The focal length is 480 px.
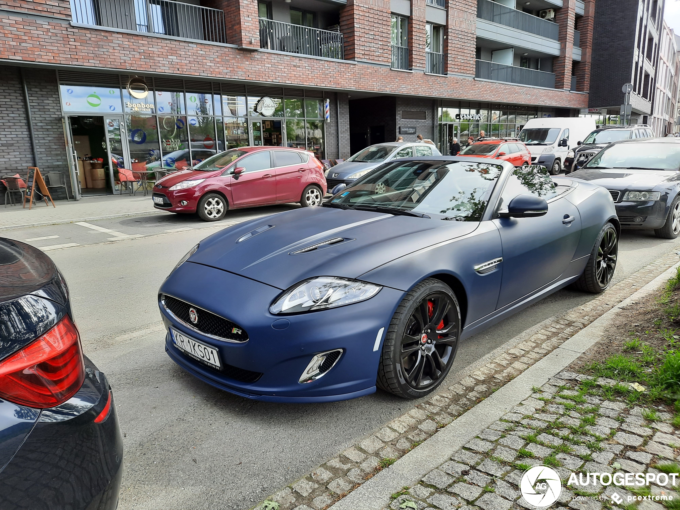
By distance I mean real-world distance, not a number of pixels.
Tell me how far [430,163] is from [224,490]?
3036 millimetres

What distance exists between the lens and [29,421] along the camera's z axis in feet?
4.30

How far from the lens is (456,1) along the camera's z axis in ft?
81.5

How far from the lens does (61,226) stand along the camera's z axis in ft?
34.3

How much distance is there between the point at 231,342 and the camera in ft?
8.54

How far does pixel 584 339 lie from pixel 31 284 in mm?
3702

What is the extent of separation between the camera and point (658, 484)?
7.01 ft

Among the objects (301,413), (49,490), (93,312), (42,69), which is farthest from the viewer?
(42,69)

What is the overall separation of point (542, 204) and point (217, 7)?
1739 cm

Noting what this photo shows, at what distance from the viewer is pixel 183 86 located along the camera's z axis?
17.1 meters

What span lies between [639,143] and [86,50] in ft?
46.2

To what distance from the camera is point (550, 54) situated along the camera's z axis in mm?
34062

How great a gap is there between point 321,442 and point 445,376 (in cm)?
106

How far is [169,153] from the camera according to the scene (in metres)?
17.0

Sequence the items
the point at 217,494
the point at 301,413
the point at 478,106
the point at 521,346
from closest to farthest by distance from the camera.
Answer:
the point at 217,494 → the point at 301,413 → the point at 521,346 → the point at 478,106

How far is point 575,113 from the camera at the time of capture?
39281 mm

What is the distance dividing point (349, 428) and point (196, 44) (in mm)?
15881

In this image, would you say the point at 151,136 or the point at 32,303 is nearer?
the point at 32,303

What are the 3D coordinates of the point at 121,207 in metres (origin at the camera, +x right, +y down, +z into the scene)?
(-5.90, -1.28, 13.04)

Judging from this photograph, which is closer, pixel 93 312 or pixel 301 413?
pixel 301 413

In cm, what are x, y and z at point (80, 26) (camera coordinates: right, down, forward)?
(-716, -632, 1338)

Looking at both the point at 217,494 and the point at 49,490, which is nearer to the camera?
the point at 49,490

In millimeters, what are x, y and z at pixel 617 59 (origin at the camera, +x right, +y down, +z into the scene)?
(22233, -15695, 38812)
